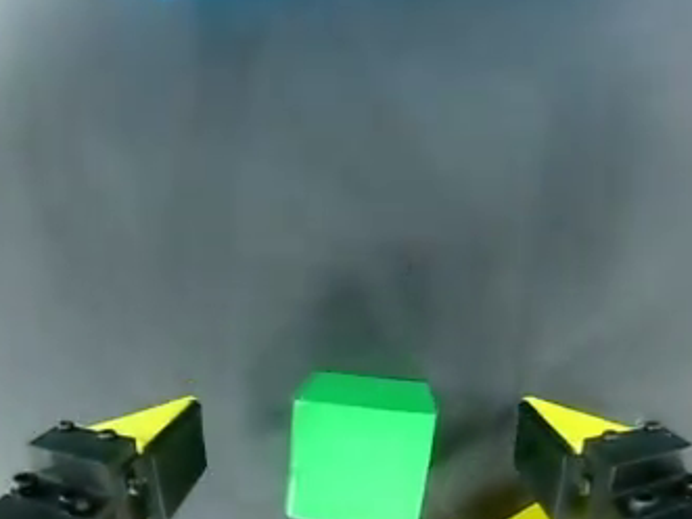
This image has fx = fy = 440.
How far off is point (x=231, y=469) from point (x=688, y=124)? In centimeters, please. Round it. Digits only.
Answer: 17
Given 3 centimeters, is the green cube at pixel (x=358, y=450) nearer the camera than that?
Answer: No
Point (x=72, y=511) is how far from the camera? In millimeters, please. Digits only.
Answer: 53
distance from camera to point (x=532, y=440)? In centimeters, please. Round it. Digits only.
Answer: 9
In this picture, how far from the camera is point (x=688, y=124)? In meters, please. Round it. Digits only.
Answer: 0.10
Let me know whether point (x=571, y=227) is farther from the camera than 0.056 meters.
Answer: Yes
